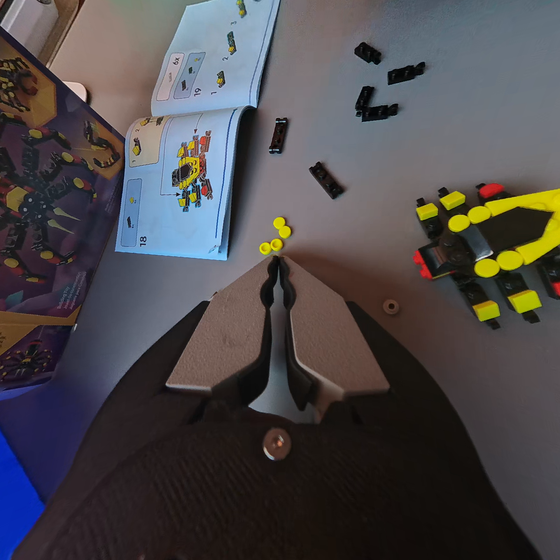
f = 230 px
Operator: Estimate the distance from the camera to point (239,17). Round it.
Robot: 8 inches
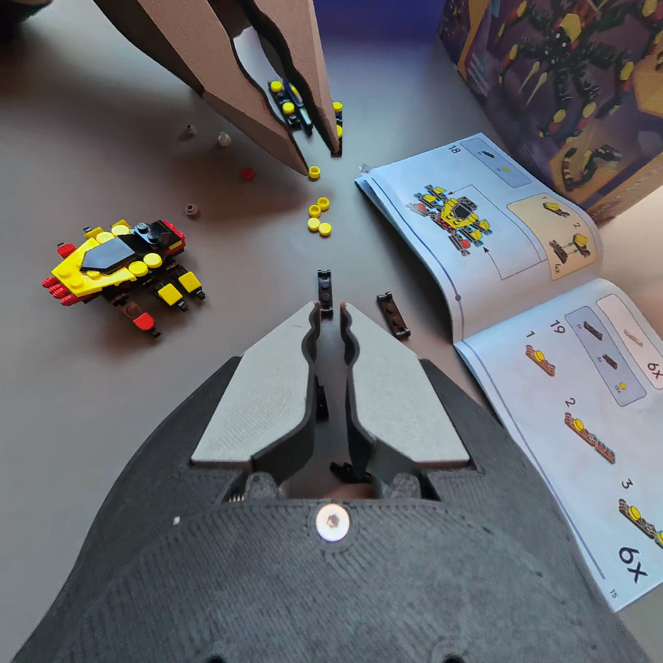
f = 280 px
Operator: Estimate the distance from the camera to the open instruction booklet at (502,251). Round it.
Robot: 6 inches
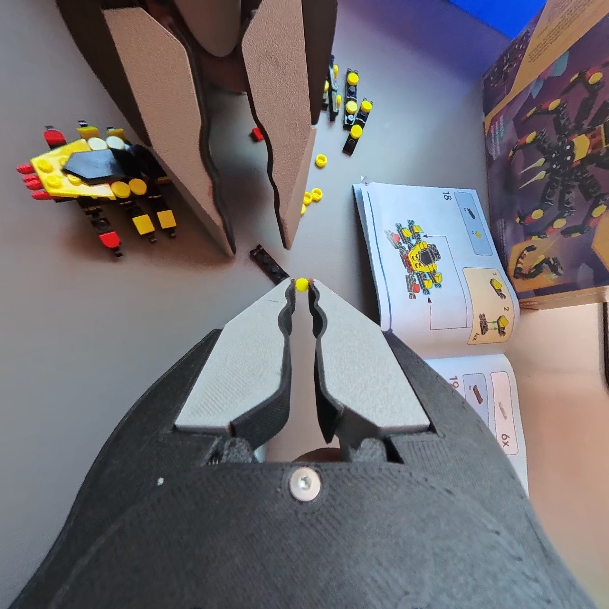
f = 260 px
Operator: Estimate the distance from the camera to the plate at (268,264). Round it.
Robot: 6 inches
